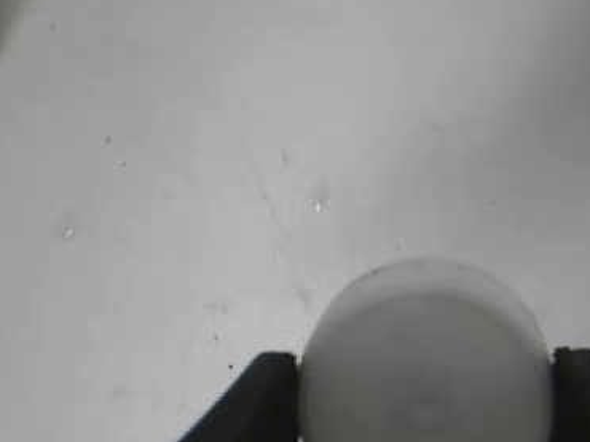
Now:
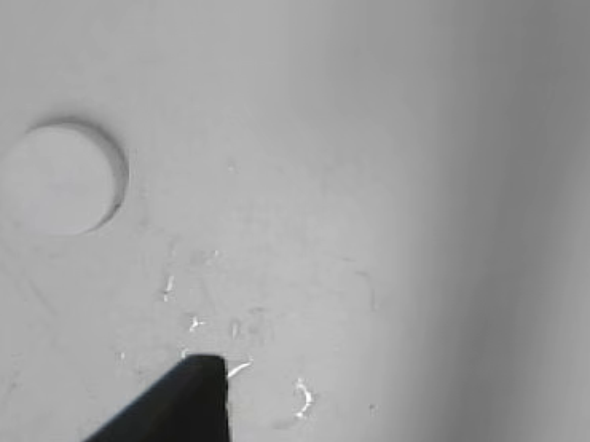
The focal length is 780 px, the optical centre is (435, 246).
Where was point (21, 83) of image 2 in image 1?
[468, 97]
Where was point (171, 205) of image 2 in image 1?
[562, 306]
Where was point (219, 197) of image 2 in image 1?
out of view
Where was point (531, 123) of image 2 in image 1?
out of view
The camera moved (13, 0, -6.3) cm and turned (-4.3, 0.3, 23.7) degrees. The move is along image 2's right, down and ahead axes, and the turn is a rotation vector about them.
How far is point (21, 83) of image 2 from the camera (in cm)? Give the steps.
In image 1: (468, 97)
Lens distortion: small
With the camera's turn undone = (468, 97) rotated by (4.3, -0.3, -23.7) degrees = (389, 37)
Shift in x = 389 - 21 = 368 px
Pixels from centre = 389 - 435 = -46 px
Depth = (focal length × move right - pixels from centre × move ahead) / shift = (780 × 13 - (-46) × (-6.3)) / 368 = (10140 - 289.8) / 368 = 9850.2 / 368 = 26.8 cm
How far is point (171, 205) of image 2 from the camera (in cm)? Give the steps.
In image 1: (562, 306)
Lens distortion: small
With the camera's turn undone = (562, 306) rotated by (4.3, -0.3, -23.7) degrees = (559, 194)
Shift in x = 559 - 171 = 388 px
Pixels from centre = 559 - 435 = 124 px
Depth = (focal length × move right - pixels from centre × move ahead) / shift = (780 × 13 - 124 × (-6.3)) / 388 = (10140 - (-781.2)) / 388 = 10921.2 / 388 = 28.1 cm
